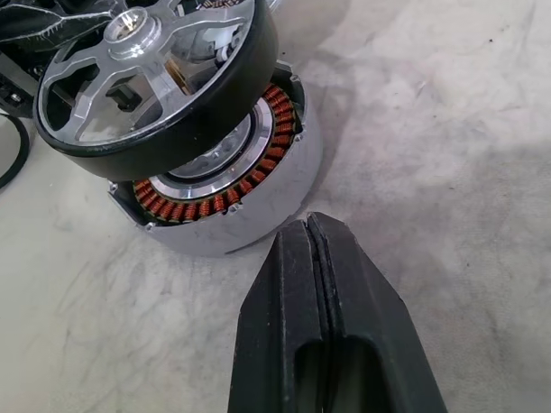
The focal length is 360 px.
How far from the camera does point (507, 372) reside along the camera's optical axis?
90 millimetres

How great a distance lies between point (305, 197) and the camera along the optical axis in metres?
0.137

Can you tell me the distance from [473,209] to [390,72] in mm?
74

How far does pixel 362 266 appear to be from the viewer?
0.070m

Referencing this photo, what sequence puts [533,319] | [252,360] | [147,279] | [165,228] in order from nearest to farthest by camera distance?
[252,360] → [533,319] → [165,228] → [147,279]

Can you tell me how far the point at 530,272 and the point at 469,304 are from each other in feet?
0.063

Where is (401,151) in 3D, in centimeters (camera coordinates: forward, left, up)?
(13.2, -4.7, 2.1)

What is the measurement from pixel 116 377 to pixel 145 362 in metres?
0.013

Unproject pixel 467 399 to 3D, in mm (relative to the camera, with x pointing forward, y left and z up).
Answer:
(91, -49, -50)

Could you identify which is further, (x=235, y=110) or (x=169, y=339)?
(x=169, y=339)

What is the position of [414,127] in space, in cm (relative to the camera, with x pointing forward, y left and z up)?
(13.6, -5.3, 3.0)

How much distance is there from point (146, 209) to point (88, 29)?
0.204ft

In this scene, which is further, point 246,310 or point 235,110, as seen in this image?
point 235,110

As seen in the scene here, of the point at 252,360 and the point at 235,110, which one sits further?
the point at 235,110

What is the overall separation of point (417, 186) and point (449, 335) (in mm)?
49

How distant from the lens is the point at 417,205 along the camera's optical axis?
0.392 ft

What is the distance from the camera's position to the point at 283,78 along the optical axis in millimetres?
139

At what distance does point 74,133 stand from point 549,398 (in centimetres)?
14.2

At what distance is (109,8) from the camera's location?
0.360 ft

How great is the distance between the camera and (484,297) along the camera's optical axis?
10.0cm

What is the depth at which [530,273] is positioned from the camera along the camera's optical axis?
9.9cm

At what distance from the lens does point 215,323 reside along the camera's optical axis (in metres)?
0.125

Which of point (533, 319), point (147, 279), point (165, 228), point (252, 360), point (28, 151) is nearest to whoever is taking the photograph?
point (252, 360)
